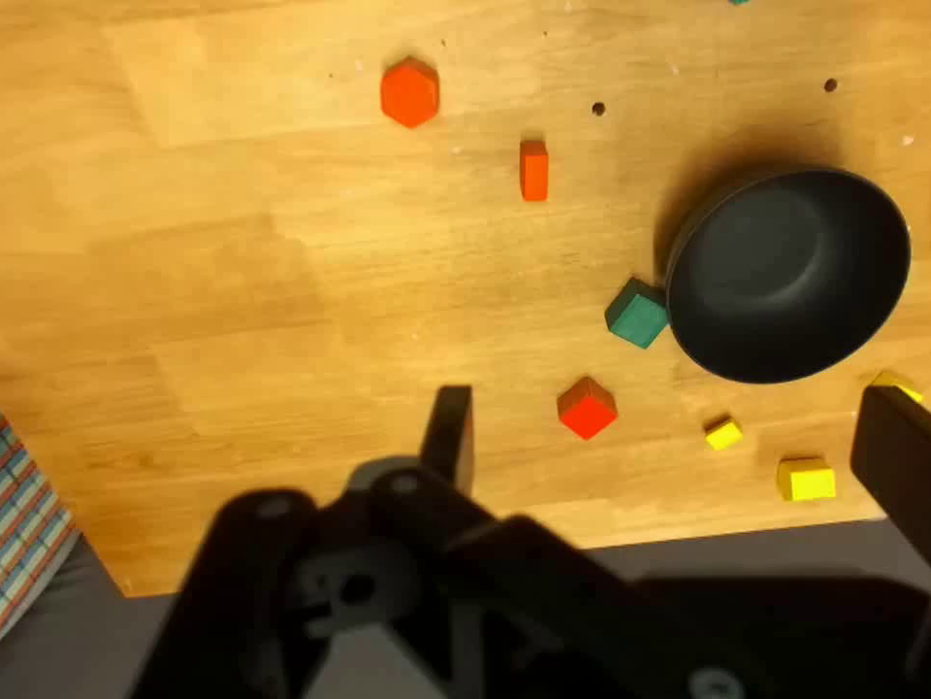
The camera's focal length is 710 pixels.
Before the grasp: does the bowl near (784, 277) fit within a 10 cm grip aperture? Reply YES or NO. NO
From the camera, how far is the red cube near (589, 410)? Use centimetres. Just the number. 59.9
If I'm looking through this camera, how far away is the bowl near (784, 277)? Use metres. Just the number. 0.563
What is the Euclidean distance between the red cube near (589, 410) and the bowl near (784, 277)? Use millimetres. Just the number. 190
